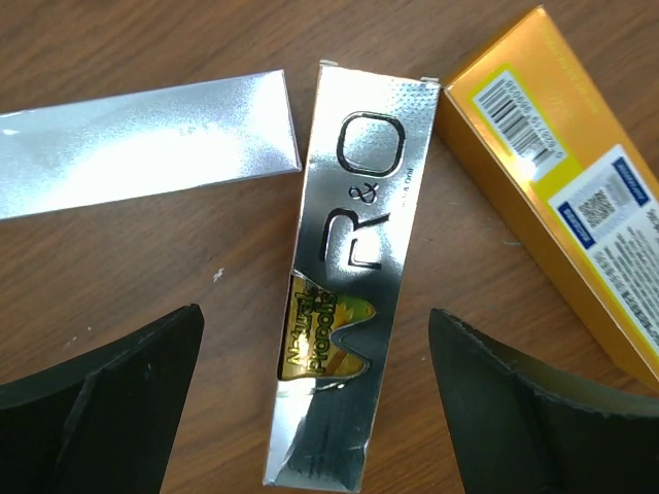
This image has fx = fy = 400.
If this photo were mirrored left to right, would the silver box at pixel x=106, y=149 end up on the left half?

No.

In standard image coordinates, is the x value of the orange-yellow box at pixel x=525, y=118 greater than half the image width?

Yes.

